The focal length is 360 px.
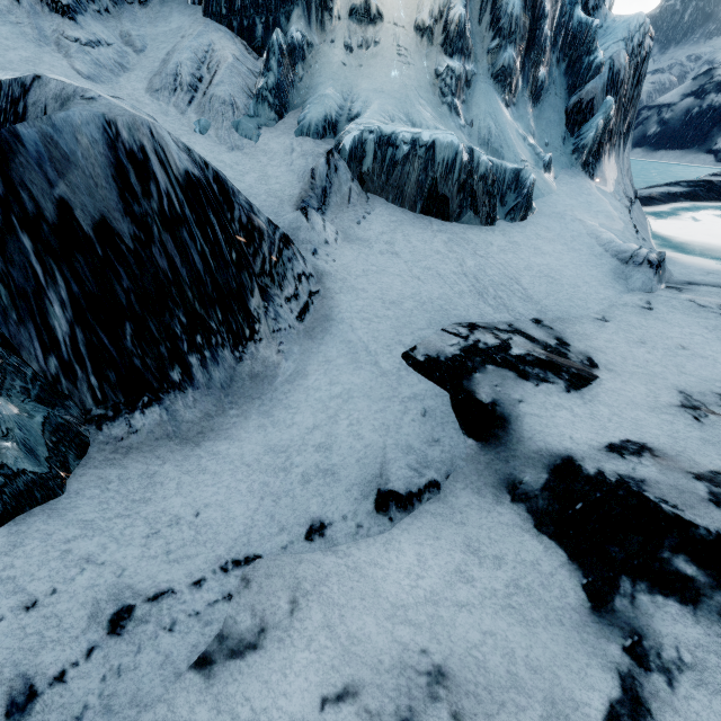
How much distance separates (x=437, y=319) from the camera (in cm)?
541

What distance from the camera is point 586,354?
5340 millimetres

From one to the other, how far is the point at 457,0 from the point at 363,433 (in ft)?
35.8

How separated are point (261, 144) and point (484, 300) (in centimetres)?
534

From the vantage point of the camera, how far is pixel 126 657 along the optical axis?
2506mm

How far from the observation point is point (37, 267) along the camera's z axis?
9.55 feet

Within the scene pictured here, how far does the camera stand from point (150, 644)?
257 centimetres

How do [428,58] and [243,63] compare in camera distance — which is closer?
[243,63]

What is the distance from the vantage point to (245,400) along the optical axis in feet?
13.6

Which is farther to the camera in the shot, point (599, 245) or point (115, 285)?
point (599, 245)

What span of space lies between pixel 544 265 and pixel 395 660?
713 centimetres

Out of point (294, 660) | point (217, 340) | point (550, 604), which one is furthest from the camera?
point (217, 340)

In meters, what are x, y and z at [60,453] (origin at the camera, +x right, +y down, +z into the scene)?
(-2.55, 0.79, 3.06)

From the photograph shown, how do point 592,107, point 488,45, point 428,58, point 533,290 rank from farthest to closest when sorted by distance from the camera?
point 592,107 → point 488,45 → point 428,58 → point 533,290

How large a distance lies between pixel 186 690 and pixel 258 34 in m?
11.3

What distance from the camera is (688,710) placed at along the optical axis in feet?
7.34

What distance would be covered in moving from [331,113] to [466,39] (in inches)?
173

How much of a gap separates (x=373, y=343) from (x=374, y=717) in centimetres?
350

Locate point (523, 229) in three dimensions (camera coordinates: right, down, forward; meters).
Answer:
(3.66, -2.95, 8.10)

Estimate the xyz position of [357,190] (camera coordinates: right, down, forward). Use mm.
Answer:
(-55, -3322, 7062)

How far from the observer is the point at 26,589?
2.57m

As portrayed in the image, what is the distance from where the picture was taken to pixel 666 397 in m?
4.58

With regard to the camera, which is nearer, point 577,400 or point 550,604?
point 550,604
